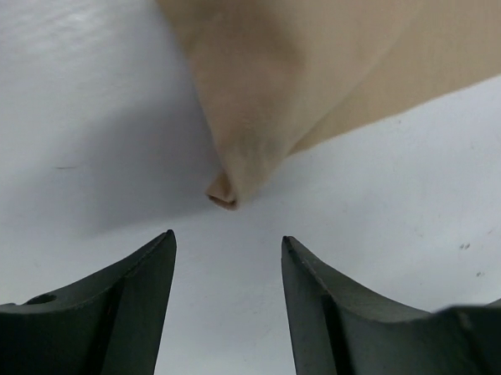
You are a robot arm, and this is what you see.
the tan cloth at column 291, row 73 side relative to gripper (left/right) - Right.
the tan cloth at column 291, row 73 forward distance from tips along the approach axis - 1.9 inches.
